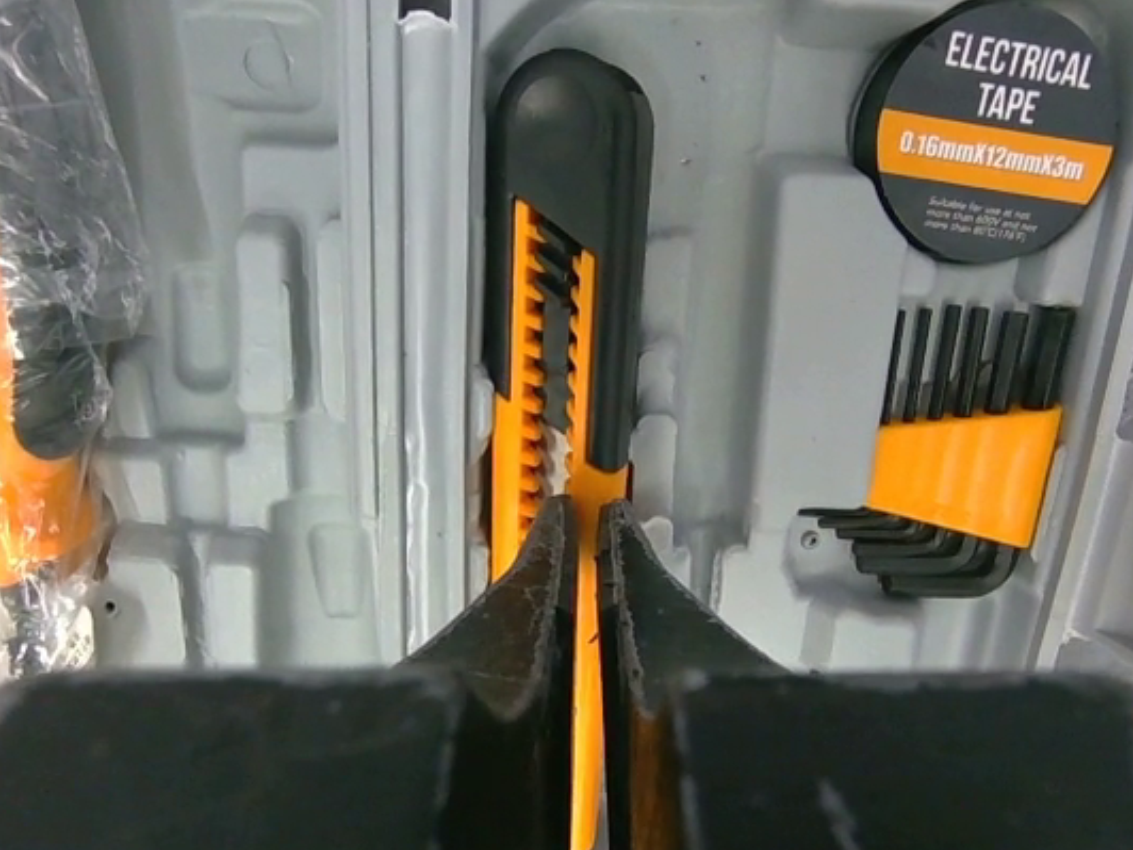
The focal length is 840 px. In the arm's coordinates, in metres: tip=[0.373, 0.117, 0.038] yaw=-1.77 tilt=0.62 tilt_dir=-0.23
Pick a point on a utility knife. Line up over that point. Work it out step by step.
Utility knife: pixel (561, 269)
Where the gripper would land: (586, 503)
Offset right in the image: about -0.005 m
Offset up in the image: about 0.044 m
Image right, in the arm's axes = (cos(yaw), sin(yaw)) = (cos(-1.77), sin(-1.77)) = (-0.198, -0.980)
Image up, in the arm's axes = (-sin(yaw), cos(yaw)) = (0.980, -0.198)
Move = offset right * image right + offset up * image up = -0.005 * (-0.198, -0.980) + 0.044 * (0.980, -0.198) = (0.044, -0.004) m
Target = tip + move = (0.373, 0.117) + (0.044, -0.004) = (0.417, 0.113) m
Length of the move = sqrt(0.044^2 + (-0.004)^2) = 0.044 m
Already lined up (within 0.02 m)? 0.044 >= 0.02, so no
